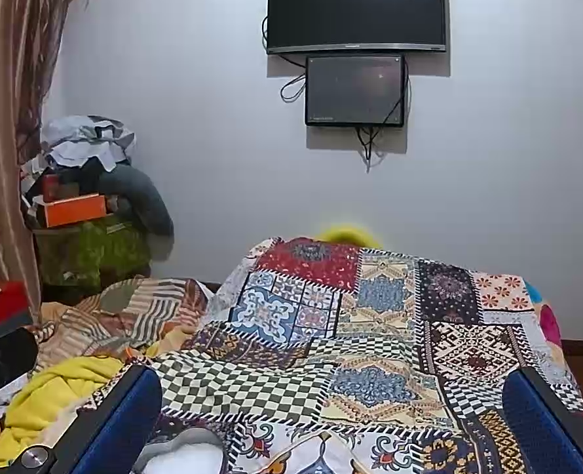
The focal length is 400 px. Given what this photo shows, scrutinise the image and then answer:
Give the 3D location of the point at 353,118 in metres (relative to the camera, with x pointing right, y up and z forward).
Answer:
(0.236, 0.464, 1.528)

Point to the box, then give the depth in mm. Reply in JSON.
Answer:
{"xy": [185, 471], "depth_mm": 348}

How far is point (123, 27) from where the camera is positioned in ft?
5.972

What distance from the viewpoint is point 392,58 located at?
142.4cm

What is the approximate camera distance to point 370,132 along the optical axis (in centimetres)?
159.1

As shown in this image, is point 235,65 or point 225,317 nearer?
point 225,317

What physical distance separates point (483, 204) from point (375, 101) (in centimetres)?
60.3

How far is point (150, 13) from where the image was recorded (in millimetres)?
1757

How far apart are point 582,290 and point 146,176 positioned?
2066mm

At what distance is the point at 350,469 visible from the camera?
0.359 m

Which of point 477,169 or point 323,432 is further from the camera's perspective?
point 477,169

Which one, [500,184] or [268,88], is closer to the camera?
[500,184]

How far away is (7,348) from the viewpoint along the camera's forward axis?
0.121 metres

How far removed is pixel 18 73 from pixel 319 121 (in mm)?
1622

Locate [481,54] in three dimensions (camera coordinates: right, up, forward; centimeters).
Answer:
(74.1, 74.3, 137.4)

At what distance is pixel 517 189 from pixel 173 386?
148.9 centimetres

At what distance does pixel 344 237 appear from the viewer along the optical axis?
1.728m

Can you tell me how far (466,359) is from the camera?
68.1 centimetres
